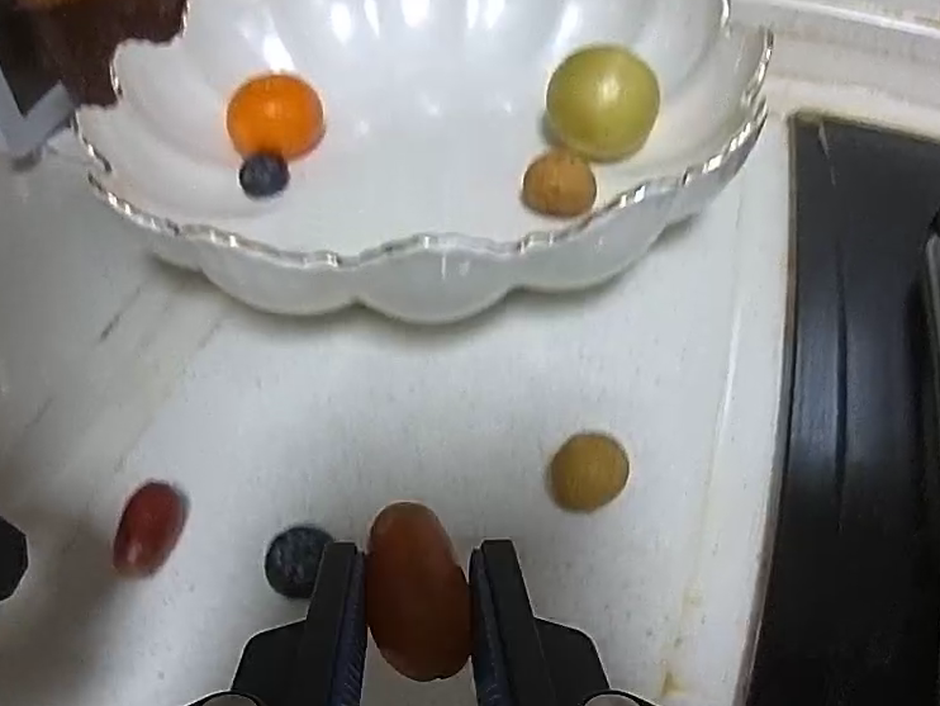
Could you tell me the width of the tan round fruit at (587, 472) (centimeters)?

2.6 centimeters

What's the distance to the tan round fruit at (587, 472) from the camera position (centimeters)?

21.1 centimeters

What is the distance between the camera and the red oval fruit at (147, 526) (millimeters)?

220 millimeters

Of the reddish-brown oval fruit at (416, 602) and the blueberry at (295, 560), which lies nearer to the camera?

the reddish-brown oval fruit

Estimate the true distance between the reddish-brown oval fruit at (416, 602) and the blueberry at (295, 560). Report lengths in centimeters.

10.0 centimeters

